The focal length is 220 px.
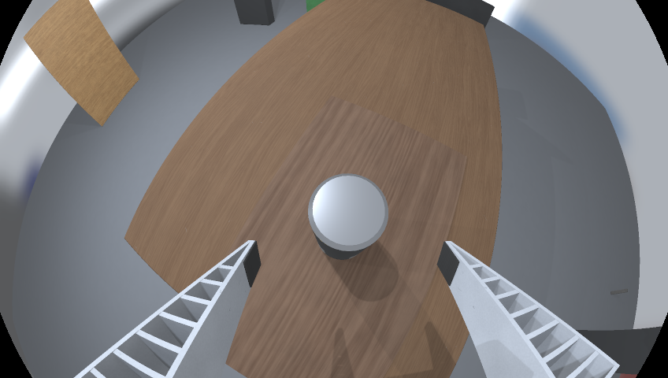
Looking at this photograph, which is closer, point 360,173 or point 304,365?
point 304,365

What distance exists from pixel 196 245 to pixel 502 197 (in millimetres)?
1473

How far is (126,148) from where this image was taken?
3.897 ft

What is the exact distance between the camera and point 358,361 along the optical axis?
8.82 inches

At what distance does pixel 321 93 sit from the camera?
384 millimetres

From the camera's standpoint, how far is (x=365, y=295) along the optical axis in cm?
25.8

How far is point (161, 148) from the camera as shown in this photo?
1177 mm

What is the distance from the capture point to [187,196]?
305mm

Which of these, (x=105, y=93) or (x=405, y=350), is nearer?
(x=405, y=350)

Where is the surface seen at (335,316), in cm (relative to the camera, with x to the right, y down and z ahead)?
(0.1, 16.0, 24.8)

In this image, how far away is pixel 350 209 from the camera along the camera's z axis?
0.174m

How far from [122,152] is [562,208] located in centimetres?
348.6

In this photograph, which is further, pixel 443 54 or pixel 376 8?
pixel 376 8

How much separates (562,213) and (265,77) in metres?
2.035

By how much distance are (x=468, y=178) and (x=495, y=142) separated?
0.420 feet

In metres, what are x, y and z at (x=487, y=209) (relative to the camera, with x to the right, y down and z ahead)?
(0.252, 0.034, 0.304)

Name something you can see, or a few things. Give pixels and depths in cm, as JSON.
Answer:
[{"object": "can", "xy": [347, 215], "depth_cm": 17.2}]

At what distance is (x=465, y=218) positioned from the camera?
0.979ft
